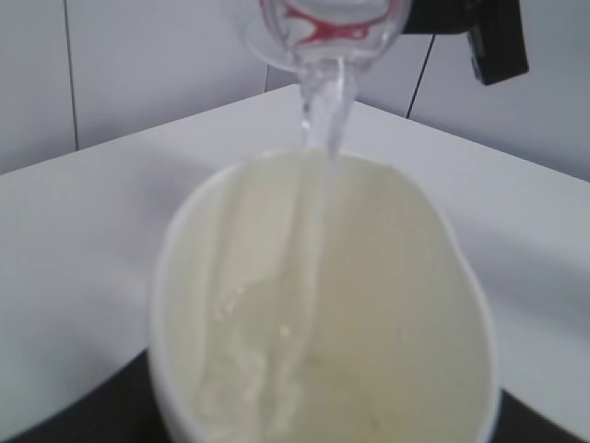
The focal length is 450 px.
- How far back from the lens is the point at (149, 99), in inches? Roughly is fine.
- 19 in
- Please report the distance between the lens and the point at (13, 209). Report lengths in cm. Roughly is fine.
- 31 cm
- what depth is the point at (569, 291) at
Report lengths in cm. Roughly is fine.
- 35 cm
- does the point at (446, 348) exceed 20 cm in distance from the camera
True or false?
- false
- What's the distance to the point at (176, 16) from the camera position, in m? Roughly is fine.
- 0.46 m
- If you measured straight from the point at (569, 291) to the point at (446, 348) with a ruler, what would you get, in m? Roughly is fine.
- 0.31 m
